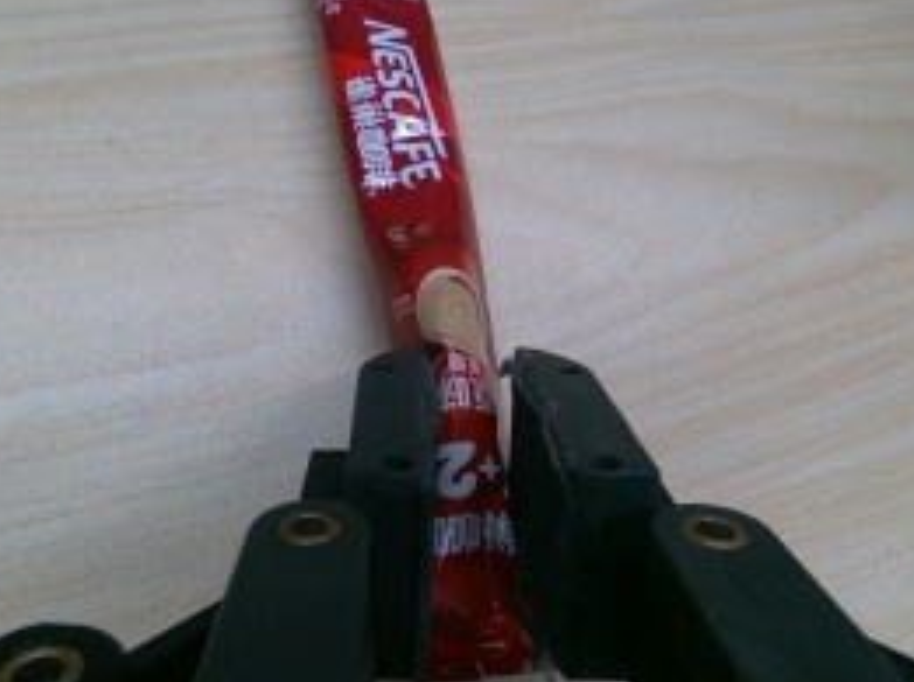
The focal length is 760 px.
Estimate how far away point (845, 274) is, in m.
0.142
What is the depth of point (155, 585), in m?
0.106
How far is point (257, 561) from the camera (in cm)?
6.5
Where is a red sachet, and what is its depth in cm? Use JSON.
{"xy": [397, 124], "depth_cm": 11.6}
